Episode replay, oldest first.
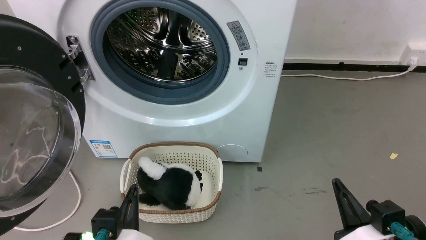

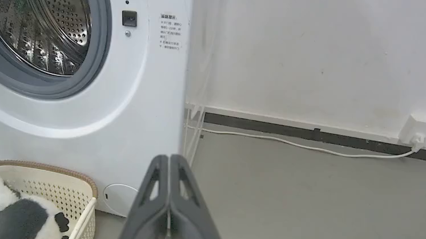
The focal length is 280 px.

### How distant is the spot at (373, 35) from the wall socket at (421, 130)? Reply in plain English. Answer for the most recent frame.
Best guess: 34.1 centimetres.

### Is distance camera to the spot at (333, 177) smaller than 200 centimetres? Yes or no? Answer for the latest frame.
yes

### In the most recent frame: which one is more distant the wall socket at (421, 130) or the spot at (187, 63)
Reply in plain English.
I'd go with the wall socket at (421, 130).

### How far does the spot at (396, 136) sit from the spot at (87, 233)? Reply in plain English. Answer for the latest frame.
Somewhere around 100.1 centimetres.

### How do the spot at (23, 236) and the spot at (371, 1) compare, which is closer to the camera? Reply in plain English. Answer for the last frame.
That would be the spot at (23, 236).

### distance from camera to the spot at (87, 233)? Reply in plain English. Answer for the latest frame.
Around 50.7 centimetres.

